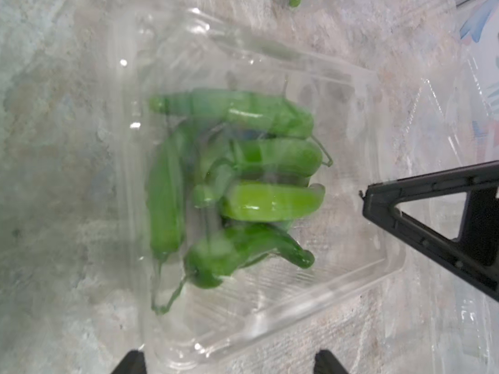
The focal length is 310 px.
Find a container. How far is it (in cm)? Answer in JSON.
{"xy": [174, 50], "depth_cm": 19.0}
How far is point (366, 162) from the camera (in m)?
0.31
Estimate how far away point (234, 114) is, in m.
0.17
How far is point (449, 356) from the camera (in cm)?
38.4
